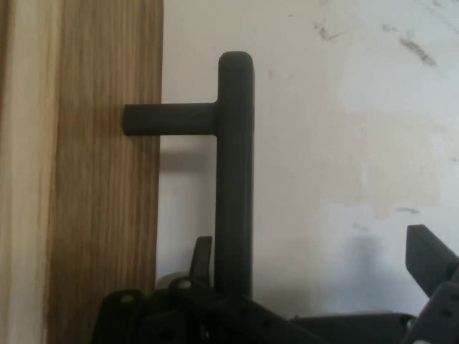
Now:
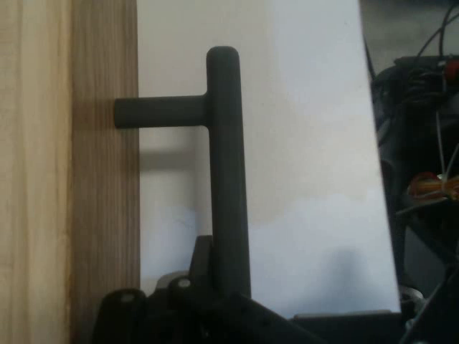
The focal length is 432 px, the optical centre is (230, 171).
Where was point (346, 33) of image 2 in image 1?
out of view
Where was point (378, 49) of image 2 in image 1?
out of view
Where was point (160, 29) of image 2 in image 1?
out of view
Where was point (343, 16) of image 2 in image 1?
out of view
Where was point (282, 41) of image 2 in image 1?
out of view
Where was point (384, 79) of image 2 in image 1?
out of view
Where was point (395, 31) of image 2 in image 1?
out of view
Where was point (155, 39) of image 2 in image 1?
out of view
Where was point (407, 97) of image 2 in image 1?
out of view
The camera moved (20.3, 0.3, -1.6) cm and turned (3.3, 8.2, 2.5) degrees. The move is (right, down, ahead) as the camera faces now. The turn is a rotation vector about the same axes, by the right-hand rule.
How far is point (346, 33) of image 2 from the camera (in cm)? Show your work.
In image 1: out of view, so can't triangulate
Depth by eye ≈ 26.6 cm
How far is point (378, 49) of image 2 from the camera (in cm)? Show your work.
In image 1: out of view, so can't triangulate
Depth by eye ≈ 85.6 cm
